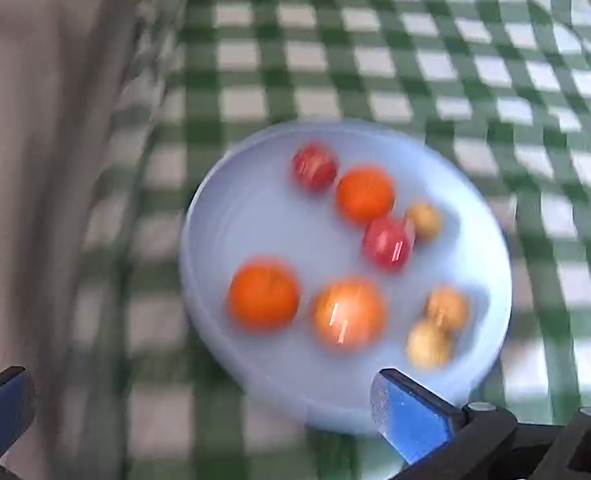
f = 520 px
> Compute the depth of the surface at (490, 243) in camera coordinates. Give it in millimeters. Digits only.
309
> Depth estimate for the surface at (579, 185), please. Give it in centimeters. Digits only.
38.1
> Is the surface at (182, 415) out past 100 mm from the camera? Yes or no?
yes
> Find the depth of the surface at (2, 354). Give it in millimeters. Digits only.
165
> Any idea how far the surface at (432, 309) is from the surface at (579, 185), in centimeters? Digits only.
20.5
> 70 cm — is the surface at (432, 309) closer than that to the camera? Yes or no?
yes
